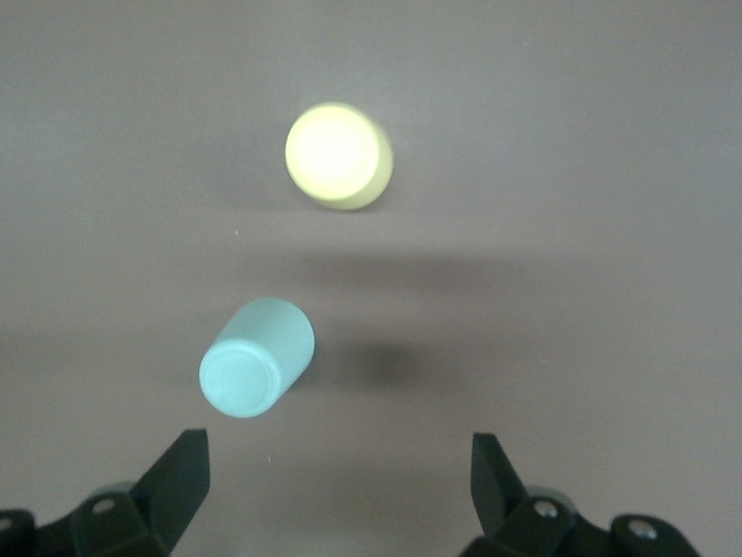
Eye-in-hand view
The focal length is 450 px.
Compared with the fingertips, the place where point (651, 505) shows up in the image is lower.
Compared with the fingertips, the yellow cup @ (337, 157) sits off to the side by 1.0cm to the left.
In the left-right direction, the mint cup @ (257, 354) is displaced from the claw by 6.4cm to the left.
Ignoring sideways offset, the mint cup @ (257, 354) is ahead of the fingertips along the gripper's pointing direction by 13.3cm.
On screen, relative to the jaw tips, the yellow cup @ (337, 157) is higher.
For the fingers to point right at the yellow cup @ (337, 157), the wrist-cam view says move up.
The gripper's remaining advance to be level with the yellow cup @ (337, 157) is 12.0cm.
